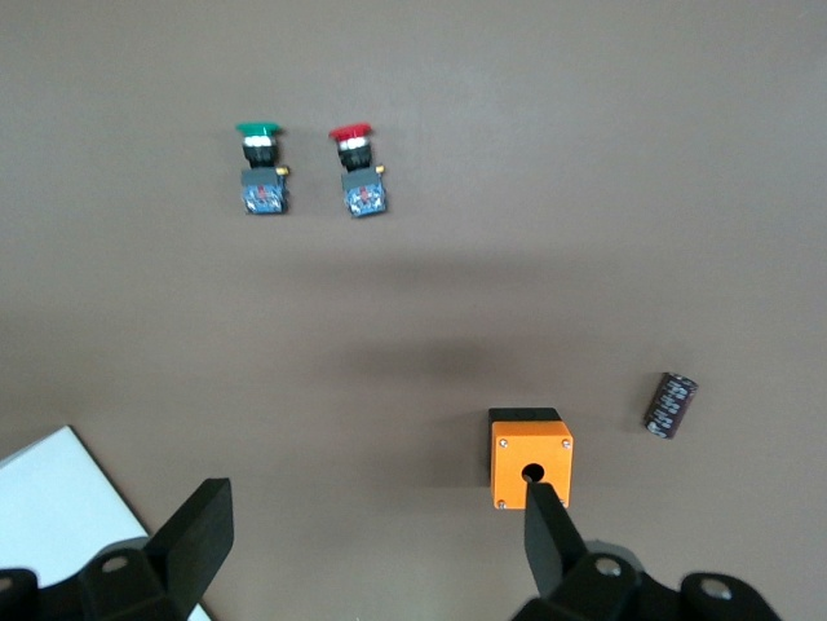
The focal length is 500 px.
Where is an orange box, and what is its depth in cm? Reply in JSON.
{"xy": [533, 443], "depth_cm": 47.0}
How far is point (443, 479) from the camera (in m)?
0.548
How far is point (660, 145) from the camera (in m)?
0.456
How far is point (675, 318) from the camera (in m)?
0.497
